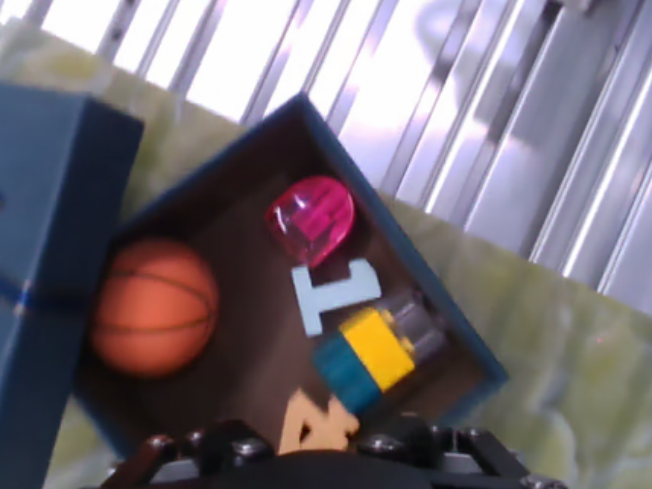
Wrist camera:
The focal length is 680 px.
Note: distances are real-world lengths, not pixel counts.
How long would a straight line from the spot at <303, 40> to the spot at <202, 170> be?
approx 10.7 centimetres
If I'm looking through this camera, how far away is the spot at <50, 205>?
It's 25.0 centimetres away.
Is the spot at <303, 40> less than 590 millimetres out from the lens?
Yes
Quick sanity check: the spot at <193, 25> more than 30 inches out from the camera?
No
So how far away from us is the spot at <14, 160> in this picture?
The depth is 25.8 centimetres.
